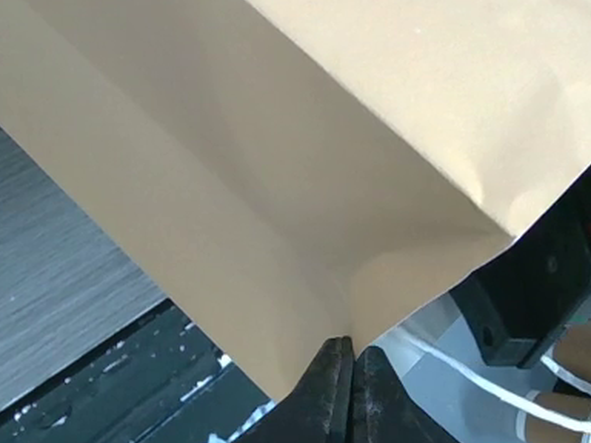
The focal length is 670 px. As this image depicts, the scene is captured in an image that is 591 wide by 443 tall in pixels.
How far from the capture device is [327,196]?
13.2cm

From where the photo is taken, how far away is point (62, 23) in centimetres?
16.0

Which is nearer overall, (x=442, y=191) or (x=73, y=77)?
(x=442, y=191)

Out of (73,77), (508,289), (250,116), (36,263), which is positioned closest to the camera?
(250,116)

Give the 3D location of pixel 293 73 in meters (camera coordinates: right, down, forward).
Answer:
(0.000, -0.026, 0.120)

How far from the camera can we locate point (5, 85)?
197 millimetres

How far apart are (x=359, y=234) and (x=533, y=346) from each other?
0.113 m

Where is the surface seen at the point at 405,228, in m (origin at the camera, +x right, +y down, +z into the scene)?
(0.021, 0.001, 0.124)

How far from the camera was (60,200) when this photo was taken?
341 millimetres

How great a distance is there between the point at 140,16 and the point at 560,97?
0.084m

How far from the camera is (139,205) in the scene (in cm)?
17.9

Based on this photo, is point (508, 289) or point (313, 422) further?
point (508, 289)

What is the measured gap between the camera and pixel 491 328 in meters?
0.224

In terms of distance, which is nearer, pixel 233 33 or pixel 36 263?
pixel 233 33

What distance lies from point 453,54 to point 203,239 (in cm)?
7.7

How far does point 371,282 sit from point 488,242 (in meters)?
0.031

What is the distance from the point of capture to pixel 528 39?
0.406 ft

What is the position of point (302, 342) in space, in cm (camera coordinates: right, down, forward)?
(0.2, 2.9, 15.8)

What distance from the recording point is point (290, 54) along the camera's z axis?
119 millimetres

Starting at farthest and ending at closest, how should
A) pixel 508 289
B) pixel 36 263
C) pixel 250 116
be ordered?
pixel 36 263 > pixel 508 289 > pixel 250 116

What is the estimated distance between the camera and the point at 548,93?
0.119 m

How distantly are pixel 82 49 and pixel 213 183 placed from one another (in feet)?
0.144

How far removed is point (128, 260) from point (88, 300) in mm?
30
